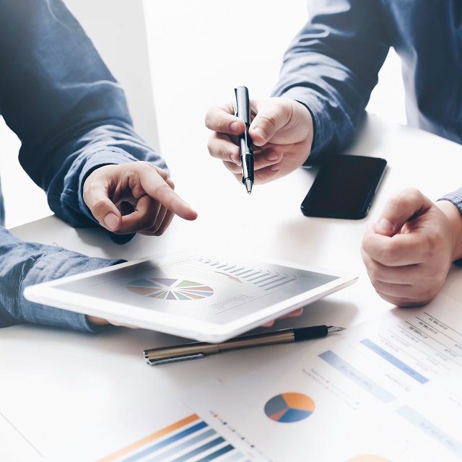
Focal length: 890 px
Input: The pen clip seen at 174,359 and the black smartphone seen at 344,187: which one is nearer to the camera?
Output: pen clip
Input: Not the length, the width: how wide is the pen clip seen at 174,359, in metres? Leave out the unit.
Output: 0.004
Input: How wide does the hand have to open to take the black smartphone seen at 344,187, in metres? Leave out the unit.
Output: 0.067
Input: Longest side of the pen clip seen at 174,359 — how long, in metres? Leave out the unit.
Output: 0.041
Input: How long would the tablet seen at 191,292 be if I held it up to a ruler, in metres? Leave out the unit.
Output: 0.237
